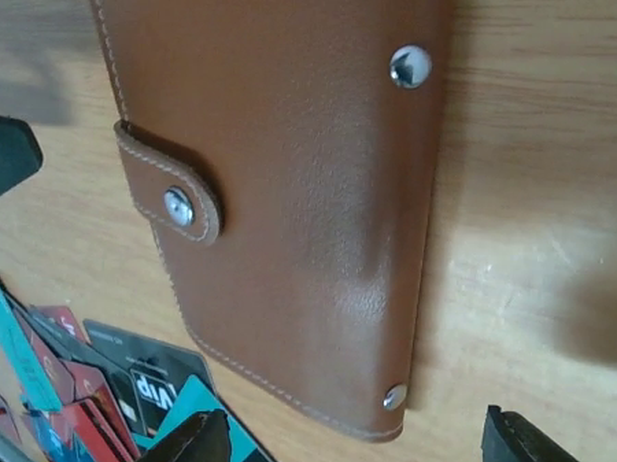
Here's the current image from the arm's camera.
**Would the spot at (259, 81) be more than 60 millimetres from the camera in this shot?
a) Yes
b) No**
a)

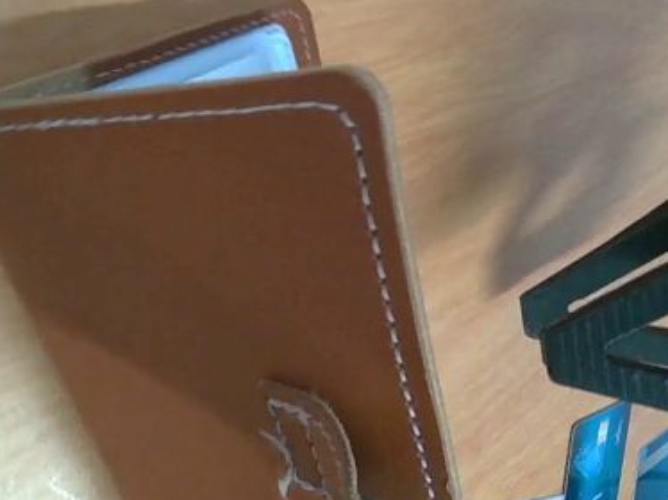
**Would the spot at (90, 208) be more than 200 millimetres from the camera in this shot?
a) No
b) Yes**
a)

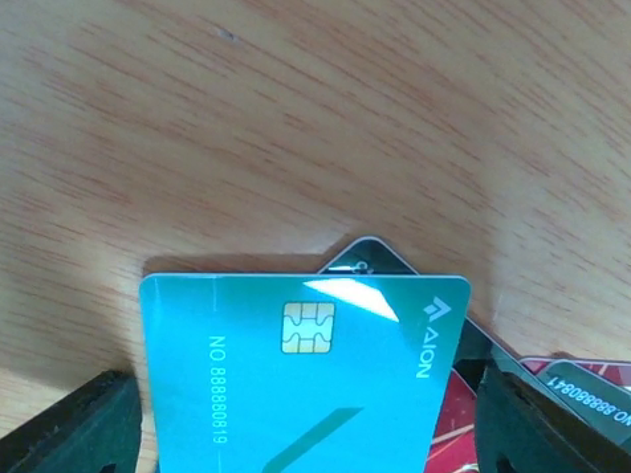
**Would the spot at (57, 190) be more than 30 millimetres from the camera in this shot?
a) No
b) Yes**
b)

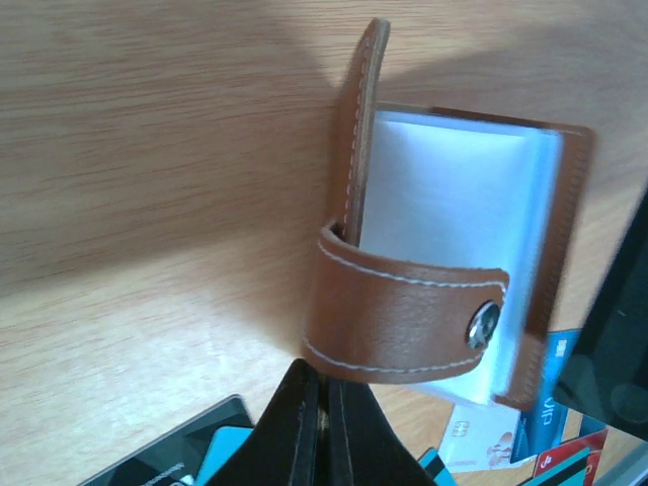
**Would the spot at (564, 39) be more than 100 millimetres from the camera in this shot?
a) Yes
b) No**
a)

